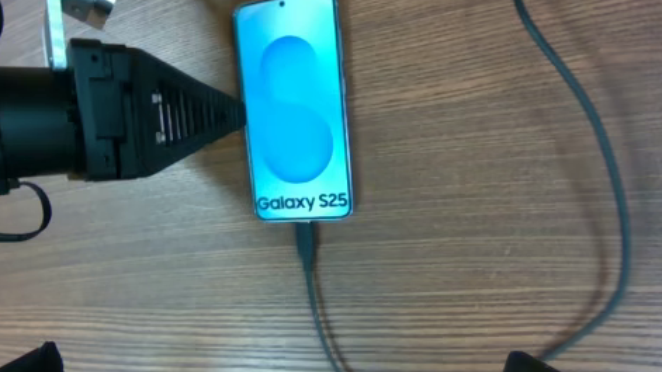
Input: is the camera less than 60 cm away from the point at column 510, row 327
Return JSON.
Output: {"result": true}
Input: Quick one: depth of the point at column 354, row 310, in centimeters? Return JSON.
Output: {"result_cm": 31.6}
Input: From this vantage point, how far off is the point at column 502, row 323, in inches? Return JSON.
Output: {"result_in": 11.5}
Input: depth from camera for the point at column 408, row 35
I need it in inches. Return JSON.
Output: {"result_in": 11.3}
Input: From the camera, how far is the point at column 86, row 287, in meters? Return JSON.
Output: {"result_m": 0.377}
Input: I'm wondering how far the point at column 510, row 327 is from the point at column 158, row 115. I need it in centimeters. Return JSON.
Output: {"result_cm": 24.6}
